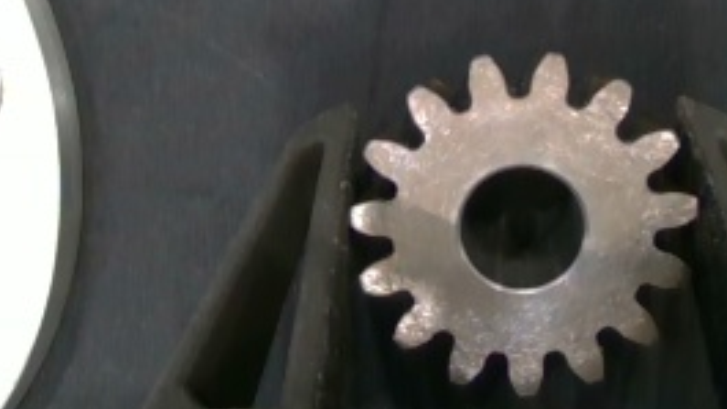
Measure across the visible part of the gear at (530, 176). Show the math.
Physical span: about 3.7 cm
Endpoints: (500, 351), (551, 56)
Span in pixels = sqrt((551 - 500)^2 + (351 - 56)^2) = 299 px
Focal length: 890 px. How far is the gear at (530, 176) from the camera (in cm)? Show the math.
Distance from the camera = focal length * physical span / span in pixels = 890 * 3.7 / 299 = 11.0 cm
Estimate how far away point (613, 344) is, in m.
0.129
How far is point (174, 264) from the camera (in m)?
0.134
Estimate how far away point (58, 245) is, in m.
0.128
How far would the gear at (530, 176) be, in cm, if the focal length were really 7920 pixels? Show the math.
Distance from the camera = focal length * physical span / span in pixels = 7920 * 3.7 / 299 = 98.0 cm
